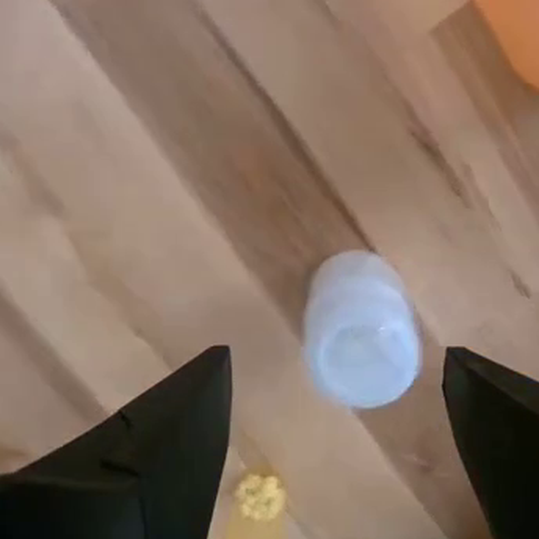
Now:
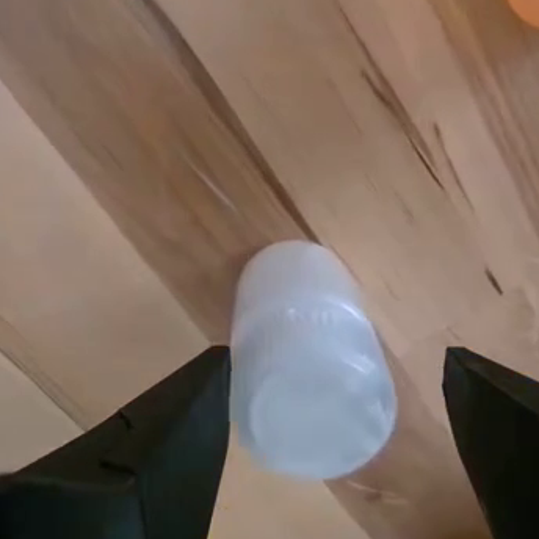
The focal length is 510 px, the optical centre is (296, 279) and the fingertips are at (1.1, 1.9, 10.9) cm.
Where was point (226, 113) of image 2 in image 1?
[305, 157]
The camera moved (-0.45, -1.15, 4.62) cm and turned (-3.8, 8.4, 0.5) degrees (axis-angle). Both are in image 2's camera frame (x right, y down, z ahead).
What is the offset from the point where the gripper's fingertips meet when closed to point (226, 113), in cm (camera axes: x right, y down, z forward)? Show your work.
Match in image 1: (305, 157)
Lens distortion: small
With the camera's turn undone = (305, 157) rotated by (3.8, -8.4, -0.5) degrees = (228, 120)
Disparity in y = 120 − 113 = 7 px, too small to triangulate
Estimated depth ≈ 13.1 cm
Right of the camera = (x − centre x) × depth / focal length = (226 − 296) × 13.1 / 510 = -1.8 cm
Down from the camera = (y − centre y) × depth / focal length = (113 − 279) × 13.1 / 510 = -4.3 cm
From the fingertips = (right, down, depth) − fingertips = (-1.8, -4.3, 13.1) − (1.1, 1.9, 10.9) = (-2.9, -6.2, 2.2) cm
Is that point where the fingertips would close? no
